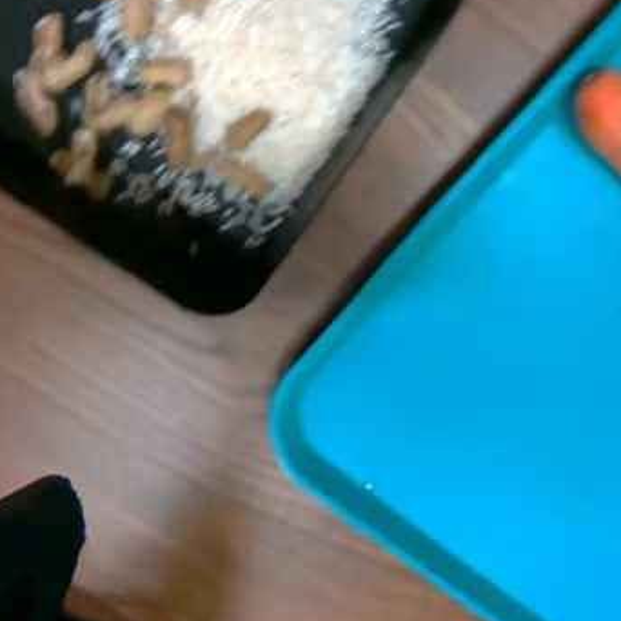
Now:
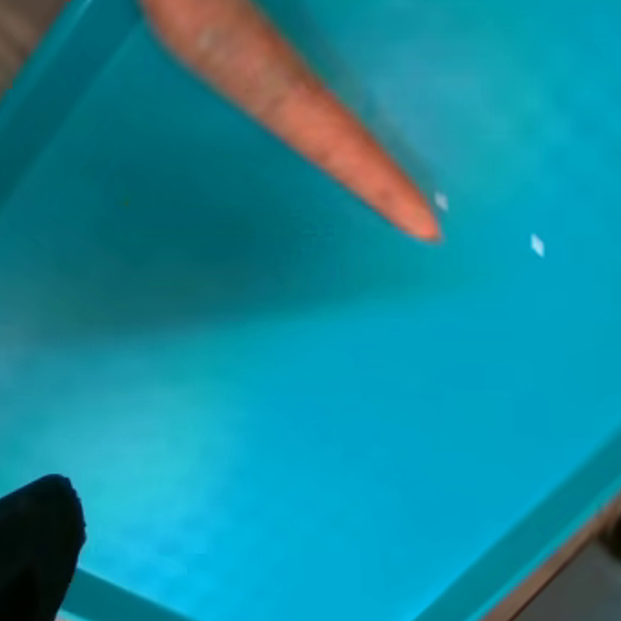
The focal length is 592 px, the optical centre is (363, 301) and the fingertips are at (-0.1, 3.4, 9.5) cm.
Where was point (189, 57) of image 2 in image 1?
[608, 147]
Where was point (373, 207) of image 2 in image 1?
out of view
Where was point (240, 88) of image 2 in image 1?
out of view
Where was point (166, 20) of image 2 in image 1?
[600, 122]
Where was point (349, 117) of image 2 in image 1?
out of view
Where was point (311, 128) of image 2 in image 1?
out of view
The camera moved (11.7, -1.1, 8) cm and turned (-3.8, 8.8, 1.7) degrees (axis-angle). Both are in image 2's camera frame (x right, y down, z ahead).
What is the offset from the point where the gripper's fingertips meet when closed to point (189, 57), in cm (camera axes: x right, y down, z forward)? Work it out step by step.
In image 1: (608, 147)
Lens distortion: small
With the camera's turn undone = (608, 147) rotated by (3.8, -8.8, -1.7) degrees = (506, 107)
Parallax in x = 506 − 189 = 317 px
Pixels from centre = 506 − 363 = 143 px
Depth = (focal length × move right − pixels from centre × move ahead) ÷ parallax = (592 × 11.7 − 143 × 8) ÷ 317 = (6926.4 − 1144) ÷ 317 = 5782.4 ÷ 317 = 18.2 cm
Right of the camera = (x − centre x) × depth ÷ focal length = (189 − 363) × 18.2 ÷ 592 = -5.3 cm
Down from the camera = (y − centre y) × depth ÷ focal length = (57 − 301) × 18.2 ÷ 592 = -7.5 cm
From the fingertips = (right, down, depth) − fingertips = (-5.3, -7.5, 18.2) − (-0.1, 3.4, 9.5) = (-5.2, -10.9, 8.7) cm
Between the fingers? no
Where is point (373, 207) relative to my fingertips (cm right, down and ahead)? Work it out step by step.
In image 1: out of view, so can't triangulate
Estimated depth ≈ 21.8 cm
Right of the camera = (x − centre x) × depth ÷ focal length = (373 − 363) × 21.8 ÷ 592 = 0.4 cm
Down from the camera = (y − centre y) × depth ÷ focal length = (207 − 301) × 21.8 ÷ 592 = -3.5 cm
From the fingertips = (right, down, depth) − fingertips = (0.4, -3.5, 21.8) − (-0.1, 3.4, 9.5) = (0.5, -6.9, 12.3) cm
Between the fingers? no
